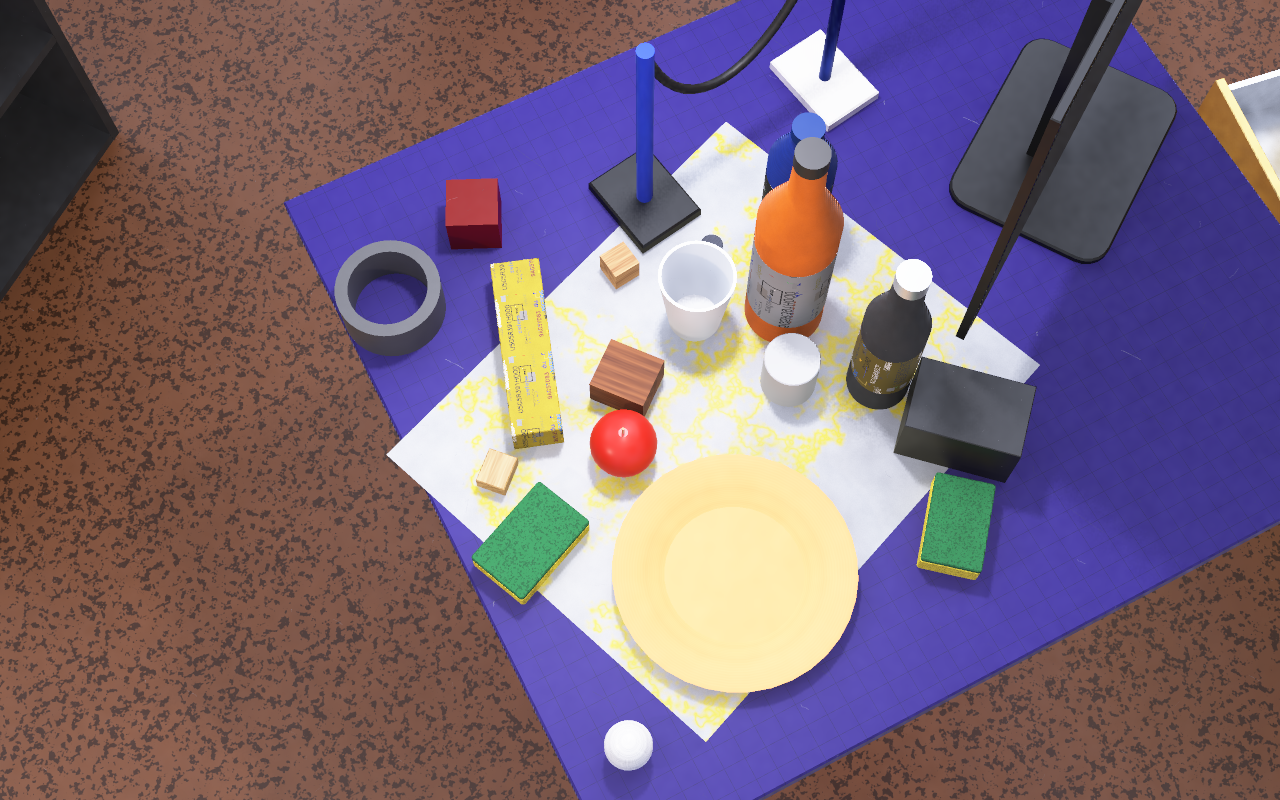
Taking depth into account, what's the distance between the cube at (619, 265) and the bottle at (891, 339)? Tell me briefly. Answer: Around 1.0 feet.
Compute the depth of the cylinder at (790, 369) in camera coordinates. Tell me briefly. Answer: 5.1 feet.
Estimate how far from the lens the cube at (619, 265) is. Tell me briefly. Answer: Maybe 5.3 feet.
